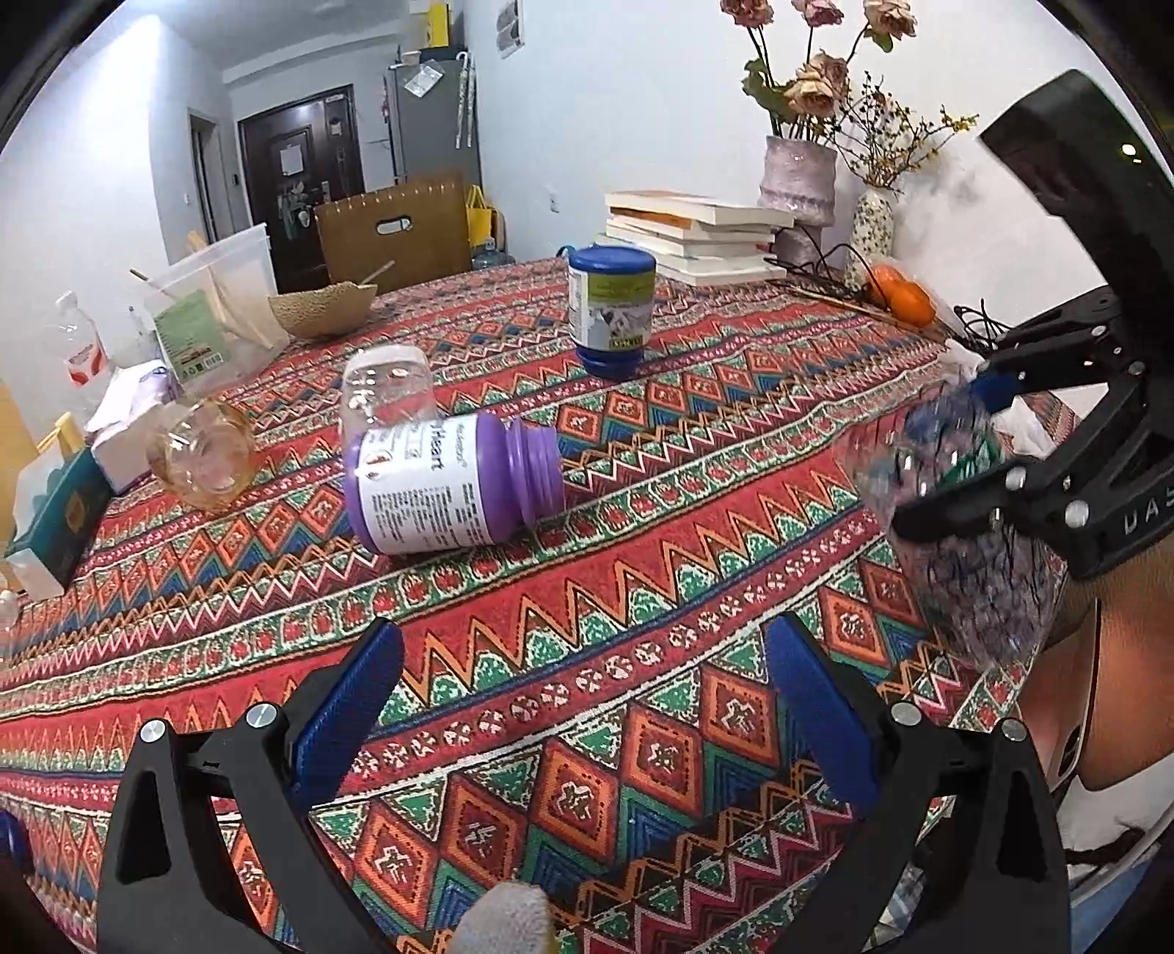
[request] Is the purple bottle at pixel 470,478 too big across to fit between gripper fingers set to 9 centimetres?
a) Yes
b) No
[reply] b
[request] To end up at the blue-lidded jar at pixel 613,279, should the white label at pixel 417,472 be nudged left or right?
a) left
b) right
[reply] b
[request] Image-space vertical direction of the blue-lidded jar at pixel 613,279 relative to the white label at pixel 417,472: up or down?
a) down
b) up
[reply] b
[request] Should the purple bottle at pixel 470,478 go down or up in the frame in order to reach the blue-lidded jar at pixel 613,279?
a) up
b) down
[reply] a
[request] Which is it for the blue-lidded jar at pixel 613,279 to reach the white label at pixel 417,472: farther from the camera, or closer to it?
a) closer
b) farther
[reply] a
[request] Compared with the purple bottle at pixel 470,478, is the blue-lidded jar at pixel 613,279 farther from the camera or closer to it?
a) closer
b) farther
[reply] b
